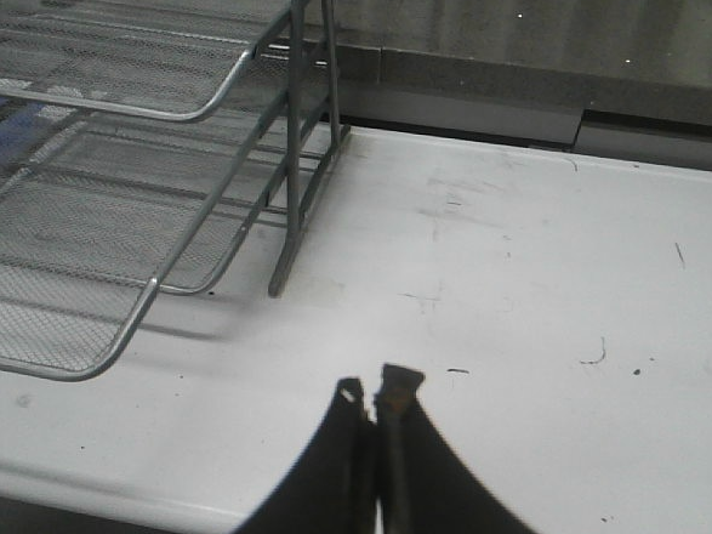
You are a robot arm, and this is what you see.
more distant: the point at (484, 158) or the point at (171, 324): The point at (484, 158).
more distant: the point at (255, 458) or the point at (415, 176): The point at (415, 176).
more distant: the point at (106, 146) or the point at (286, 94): The point at (106, 146).
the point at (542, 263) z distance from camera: 0.518 m.
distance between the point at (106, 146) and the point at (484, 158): 0.394 m.
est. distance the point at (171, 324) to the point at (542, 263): 0.310 m.
